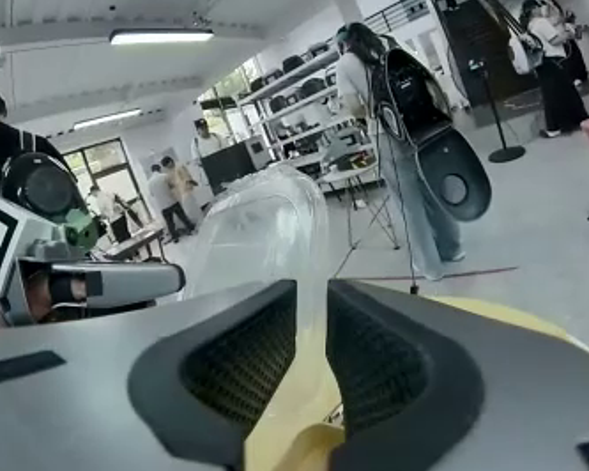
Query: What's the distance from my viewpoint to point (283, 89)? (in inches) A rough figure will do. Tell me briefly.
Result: Point (283, 89) appears at a camera distance of 143 in.
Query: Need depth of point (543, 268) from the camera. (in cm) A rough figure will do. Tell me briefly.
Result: The range from the camera to point (543, 268) is 111 cm.
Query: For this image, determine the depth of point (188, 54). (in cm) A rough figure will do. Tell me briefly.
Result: From the lens, point (188, 54) is about 341 cm away.
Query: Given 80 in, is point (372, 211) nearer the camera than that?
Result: No.
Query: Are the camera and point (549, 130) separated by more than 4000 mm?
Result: No.
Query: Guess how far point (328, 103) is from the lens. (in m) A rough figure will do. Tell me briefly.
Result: Point (328, 103) sits 3.76 m from the camera.
